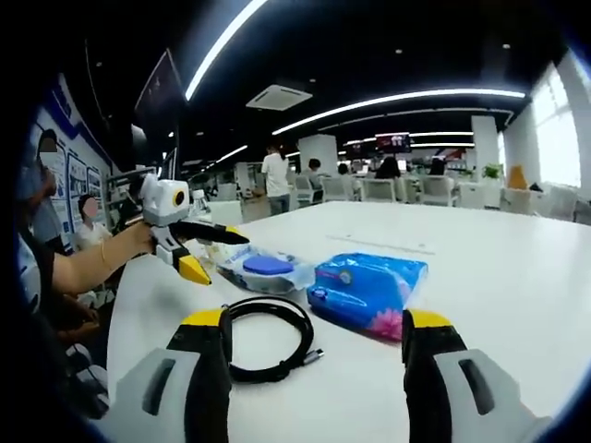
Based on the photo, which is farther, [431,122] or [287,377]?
[431,122]

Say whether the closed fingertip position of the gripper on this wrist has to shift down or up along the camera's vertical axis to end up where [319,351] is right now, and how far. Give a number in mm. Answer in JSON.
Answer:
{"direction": "down", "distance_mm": 72}

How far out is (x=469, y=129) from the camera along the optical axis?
11.121 feet

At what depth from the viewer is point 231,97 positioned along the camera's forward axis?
9.677ft

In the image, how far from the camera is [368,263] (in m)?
0.223

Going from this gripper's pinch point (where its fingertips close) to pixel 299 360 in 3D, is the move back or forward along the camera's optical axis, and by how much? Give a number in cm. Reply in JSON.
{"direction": "forward", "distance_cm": 2.4}

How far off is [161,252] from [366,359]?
0.915 ft

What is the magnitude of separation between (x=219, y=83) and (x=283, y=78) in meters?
1.115

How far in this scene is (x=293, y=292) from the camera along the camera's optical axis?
29.1 centimetres

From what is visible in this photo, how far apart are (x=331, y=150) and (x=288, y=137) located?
1.303 m

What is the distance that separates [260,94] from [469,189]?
3.705 meters

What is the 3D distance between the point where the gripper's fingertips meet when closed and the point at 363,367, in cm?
8.7

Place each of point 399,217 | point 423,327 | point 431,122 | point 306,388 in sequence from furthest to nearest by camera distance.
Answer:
point 431,122
point 399,217
point 306,388
point 423,327

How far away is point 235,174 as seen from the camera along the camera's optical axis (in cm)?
505.8

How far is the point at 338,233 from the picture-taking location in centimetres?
57.2

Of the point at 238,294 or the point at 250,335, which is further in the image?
the point at 238,294

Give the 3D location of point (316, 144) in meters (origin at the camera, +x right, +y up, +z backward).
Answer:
(0.050, 2.180, -4.967)

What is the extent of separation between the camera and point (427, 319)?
8.4 cm

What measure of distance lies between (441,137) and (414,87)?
189.6 centimetres

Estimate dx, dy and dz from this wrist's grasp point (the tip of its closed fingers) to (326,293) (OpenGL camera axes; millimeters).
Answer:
(3, -27, -100)

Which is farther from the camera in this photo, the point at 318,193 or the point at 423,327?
the point at 318,193

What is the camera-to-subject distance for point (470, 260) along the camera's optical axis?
0.291 metres

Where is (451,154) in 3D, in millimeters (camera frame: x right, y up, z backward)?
(3595, 1856, -3973)

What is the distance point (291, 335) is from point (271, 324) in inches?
1.32

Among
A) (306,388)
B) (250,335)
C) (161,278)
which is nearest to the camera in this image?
(306,388)

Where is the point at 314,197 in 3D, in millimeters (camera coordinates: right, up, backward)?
(1, 574, -3978)

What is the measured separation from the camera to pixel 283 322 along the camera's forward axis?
220 mm
